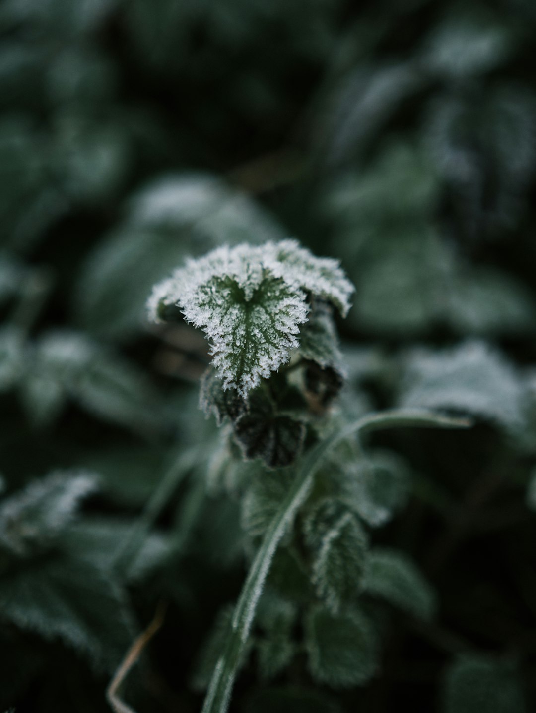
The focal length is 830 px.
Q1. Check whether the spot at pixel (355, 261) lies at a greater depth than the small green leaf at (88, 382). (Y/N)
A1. Y

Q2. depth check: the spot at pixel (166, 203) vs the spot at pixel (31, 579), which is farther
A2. the spot at pixel (166, 203)

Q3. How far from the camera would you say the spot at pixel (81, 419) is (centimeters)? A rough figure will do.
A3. 24 centimetres

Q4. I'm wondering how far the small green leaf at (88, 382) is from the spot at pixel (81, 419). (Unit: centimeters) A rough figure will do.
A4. 3 centimetres

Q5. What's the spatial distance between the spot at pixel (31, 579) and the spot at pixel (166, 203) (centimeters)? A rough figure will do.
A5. 13 centimetres

